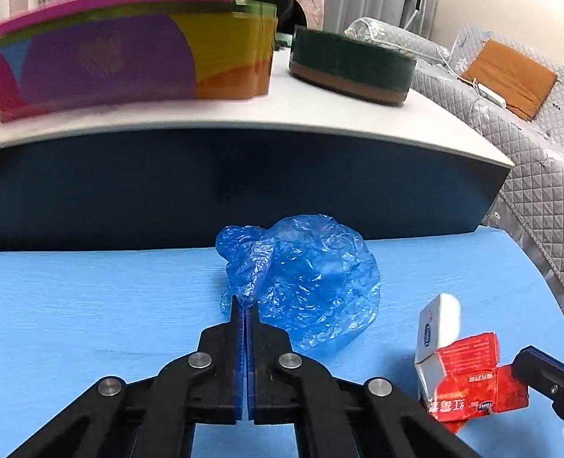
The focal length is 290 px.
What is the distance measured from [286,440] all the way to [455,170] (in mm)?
259

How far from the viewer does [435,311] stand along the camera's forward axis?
0.133 m

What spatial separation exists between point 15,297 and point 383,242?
319 mm

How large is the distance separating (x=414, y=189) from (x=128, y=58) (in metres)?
0.252

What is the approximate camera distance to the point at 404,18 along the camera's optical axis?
1.636 metres

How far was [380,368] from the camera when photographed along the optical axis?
0.169 metres

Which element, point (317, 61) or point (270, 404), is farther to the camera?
point (317, 61)

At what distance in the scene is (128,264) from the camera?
7.60 inches

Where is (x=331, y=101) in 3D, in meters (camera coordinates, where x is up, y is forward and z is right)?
(0.111, 0.234, 0.045)

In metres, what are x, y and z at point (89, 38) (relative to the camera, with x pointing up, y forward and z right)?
(0.128, 0.126, -0.121)

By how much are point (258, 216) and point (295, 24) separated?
1.624ft

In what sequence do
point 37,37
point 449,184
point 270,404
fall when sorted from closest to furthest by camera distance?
1. point 270,404
2. point 37,37
3. point 449,184

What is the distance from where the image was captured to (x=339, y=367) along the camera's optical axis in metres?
0.166

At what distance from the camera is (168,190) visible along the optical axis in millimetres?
187

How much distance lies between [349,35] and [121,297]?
1.759m

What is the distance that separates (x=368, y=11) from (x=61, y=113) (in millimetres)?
2267

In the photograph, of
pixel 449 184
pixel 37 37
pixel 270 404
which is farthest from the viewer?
pixel 449 184

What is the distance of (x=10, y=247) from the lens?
177 millimetres

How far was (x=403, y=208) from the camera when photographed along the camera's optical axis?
0.827ft

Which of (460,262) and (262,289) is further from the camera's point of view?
(460,262)

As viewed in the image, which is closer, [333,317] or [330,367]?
[333,317]

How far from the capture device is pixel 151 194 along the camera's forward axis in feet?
0.611

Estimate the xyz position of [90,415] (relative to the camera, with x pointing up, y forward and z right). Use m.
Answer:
(-0.046, 0.047, -0.045)
